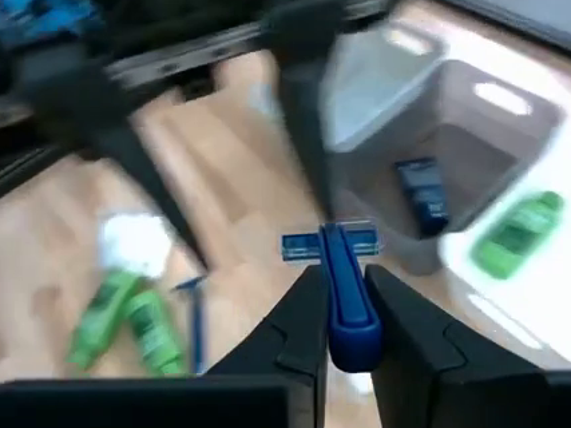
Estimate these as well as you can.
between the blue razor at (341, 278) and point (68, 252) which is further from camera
point (68, 252)
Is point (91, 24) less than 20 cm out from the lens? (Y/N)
Y.
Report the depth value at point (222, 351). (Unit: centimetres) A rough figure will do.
41
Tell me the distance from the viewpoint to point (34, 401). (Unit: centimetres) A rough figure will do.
4
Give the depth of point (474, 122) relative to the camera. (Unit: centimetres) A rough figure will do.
47
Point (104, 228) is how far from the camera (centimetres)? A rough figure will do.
51
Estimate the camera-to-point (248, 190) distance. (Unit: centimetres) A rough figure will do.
52
